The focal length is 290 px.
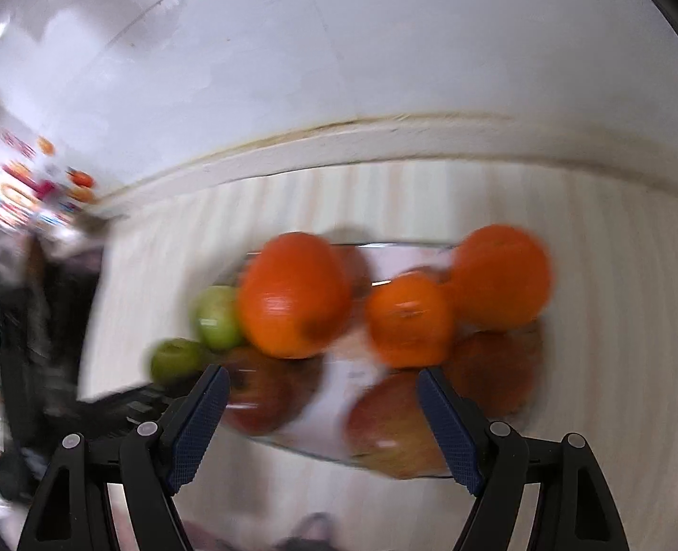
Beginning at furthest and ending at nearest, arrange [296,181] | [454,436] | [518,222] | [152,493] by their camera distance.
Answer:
1. [296,181]
2. [518,222]
3. [454,436]
4. [152,493]

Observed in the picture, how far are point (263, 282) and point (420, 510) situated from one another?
202 millimetres

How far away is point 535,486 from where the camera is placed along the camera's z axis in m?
0.14

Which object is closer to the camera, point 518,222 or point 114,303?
point 518,222

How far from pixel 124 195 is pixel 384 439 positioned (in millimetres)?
481

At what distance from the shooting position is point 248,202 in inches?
12.25

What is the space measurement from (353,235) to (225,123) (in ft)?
0.57

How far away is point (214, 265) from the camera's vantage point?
0.972ft

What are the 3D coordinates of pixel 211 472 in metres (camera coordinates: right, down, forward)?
(-0.121, 0.189, 0.216)

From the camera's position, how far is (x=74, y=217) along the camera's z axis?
1.447ft

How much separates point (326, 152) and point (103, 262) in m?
0.42

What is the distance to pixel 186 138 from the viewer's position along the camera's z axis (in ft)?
0.89

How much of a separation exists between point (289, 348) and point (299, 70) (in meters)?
0.21

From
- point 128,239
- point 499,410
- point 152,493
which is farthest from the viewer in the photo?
point 128,239

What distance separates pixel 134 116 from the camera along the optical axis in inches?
8.85

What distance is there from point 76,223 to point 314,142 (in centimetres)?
60.3

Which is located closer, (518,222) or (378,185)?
(518,222)

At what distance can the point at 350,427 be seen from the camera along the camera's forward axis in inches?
5.61

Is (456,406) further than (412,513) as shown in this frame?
No

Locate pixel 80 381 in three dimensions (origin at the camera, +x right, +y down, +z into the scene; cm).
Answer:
(-43.5, 17.4, 32.4)

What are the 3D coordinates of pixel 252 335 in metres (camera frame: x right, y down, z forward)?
(-0.054, 0.037, 0.175)

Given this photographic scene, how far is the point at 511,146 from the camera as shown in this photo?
21.9 cm

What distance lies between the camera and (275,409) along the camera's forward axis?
172mm
